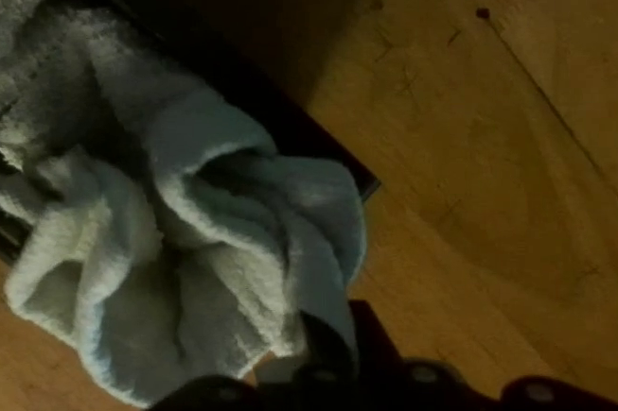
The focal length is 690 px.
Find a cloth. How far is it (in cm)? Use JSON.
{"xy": [238, 205], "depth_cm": 16.8}
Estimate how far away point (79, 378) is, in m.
0.33
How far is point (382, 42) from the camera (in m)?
0.30
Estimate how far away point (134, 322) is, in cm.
17.5
